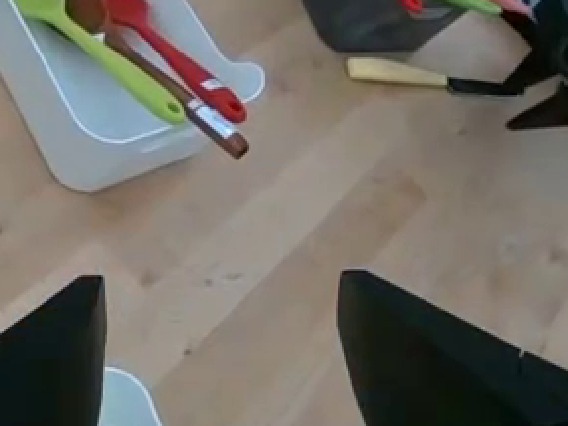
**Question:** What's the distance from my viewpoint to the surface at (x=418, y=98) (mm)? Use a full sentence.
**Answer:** The distance between the lens and the surface at (x=418, y=98) is 611 millimeters.

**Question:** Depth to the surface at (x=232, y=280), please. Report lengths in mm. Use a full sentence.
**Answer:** The z-distance from the camera to the surface at (x=232, y=280) is 432 millimeters.

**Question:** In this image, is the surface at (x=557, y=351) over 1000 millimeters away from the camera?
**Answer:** No.

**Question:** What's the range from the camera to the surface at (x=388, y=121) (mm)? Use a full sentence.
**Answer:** The picture puts the surface at (x=388, y=121) at a depth of 578 millimeters.

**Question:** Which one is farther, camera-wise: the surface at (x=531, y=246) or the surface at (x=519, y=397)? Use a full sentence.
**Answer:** Between the surface at (x=531, y=246) and the surface at (x=519, y=397), the one lying at greater depth is the surface at (x=531, y=246).

